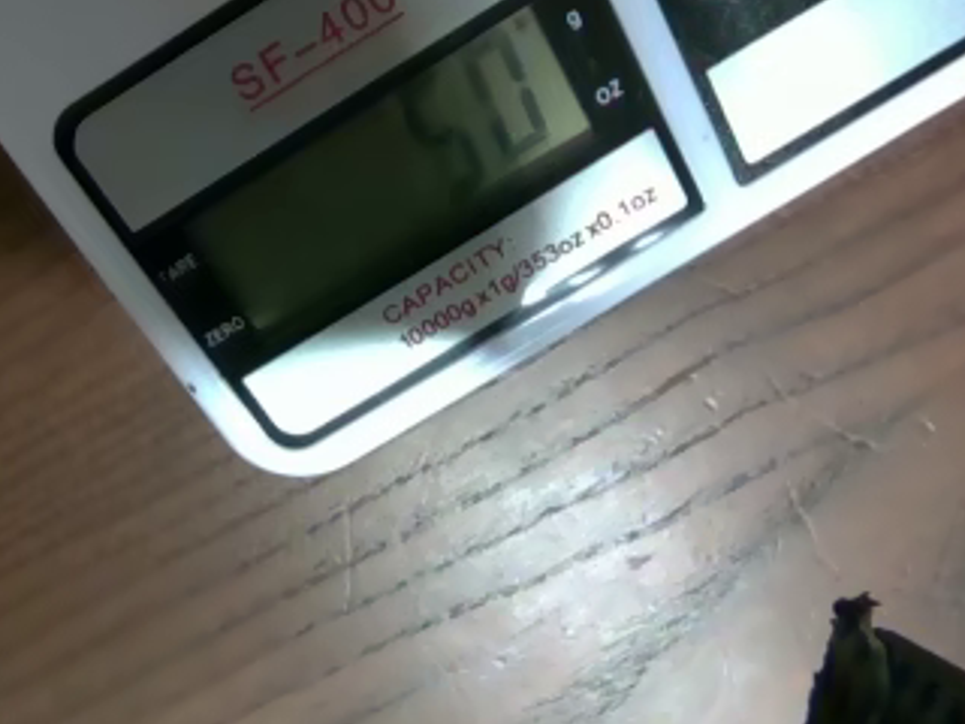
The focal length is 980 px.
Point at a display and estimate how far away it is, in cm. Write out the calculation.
Location: (363, 203)
Edge pixels: (227, 292), (565, 76)
Span in pixels = sqrt((565 - 227)^2 + (292 - 76)^2) = 401 px
Real span: about 5.2 cm
Distance = focal length * real span / span in pixels = 980 * 5.2 / 401 = 12.7 cm
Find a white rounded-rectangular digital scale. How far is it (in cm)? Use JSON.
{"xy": [402, 52], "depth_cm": 12.3}
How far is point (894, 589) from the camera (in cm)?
17.2
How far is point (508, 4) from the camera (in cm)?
12.2
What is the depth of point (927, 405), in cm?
16.2
